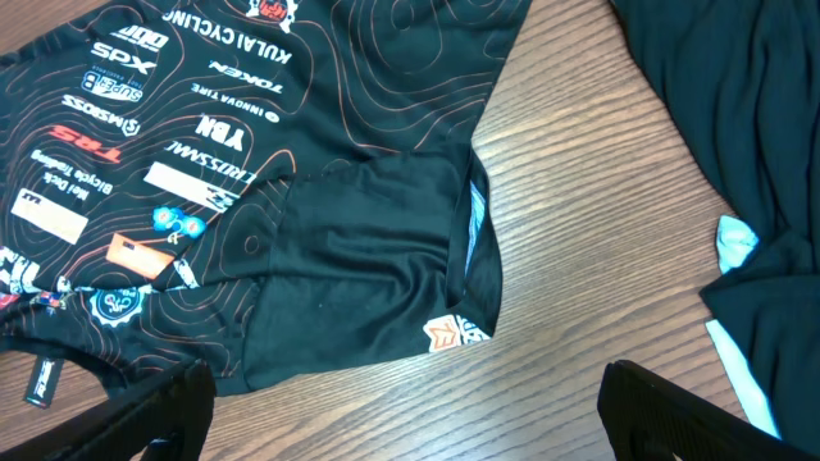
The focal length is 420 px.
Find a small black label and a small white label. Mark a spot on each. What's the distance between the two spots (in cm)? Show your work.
Small black label: pixel (46, 370), depth ≈ 39.0 cm
Small white label: pixel (186, 186), depth ≈ 38.8 cm
Gap in the image plane ≈ 22.1 cm
Depth gap = 39.0 − 38.8 = 0.2 cm
Straight-line distance = √(gap in the image plane² + depth gap²) = √(22.1² + 0.2²) = 22.1 cm
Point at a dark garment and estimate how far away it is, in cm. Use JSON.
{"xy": [724, 51], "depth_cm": 29.3}
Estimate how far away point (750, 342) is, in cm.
29.7
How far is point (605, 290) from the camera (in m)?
0.324
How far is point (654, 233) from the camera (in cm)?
32.2
